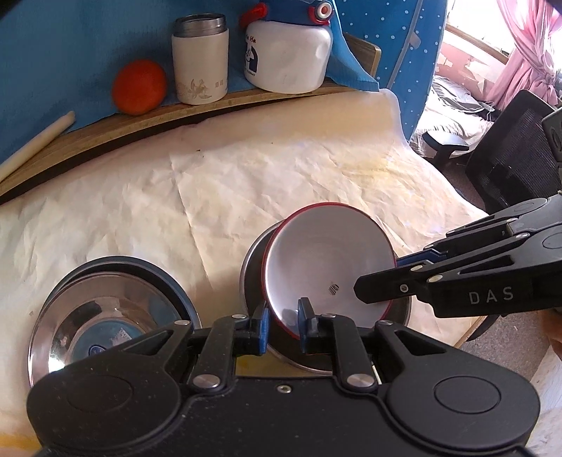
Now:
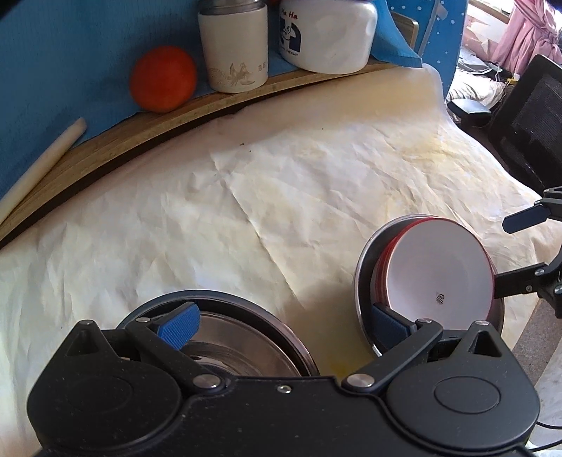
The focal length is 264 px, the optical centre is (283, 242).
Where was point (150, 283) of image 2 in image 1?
[99, 252]
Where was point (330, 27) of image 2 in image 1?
[282, 50]
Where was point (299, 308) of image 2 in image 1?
[208, 288]
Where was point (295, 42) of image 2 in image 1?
[253, 63]
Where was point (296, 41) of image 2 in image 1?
[254, 62]
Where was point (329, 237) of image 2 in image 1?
[249, 232]
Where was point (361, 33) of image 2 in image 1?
[311, 56]
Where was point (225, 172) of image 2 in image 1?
[178, 172]
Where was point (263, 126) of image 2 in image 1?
[219, 136]
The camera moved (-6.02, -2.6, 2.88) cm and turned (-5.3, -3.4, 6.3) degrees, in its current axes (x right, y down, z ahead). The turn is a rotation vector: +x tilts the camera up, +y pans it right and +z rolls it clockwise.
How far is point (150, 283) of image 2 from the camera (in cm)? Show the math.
Same point in image 1: (99, 252)
Lens distortion: too large to triangulate
Depth by eye ≈ 20.6 cm
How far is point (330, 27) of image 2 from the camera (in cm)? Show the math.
Same point in image 1: (282, 50)
Lens distortion: too large to triangulate
Depth by eye ≈ 19.7 cm
